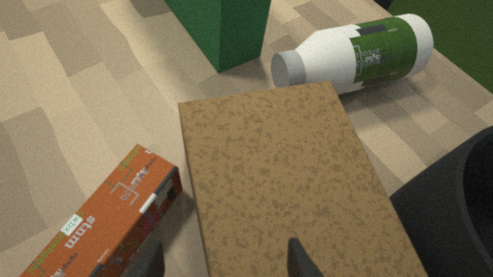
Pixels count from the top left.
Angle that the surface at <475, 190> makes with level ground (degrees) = 88
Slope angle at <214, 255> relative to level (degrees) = 0
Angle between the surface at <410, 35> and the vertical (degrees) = 70
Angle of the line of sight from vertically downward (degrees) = 31
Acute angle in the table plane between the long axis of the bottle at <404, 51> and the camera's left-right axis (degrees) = 21
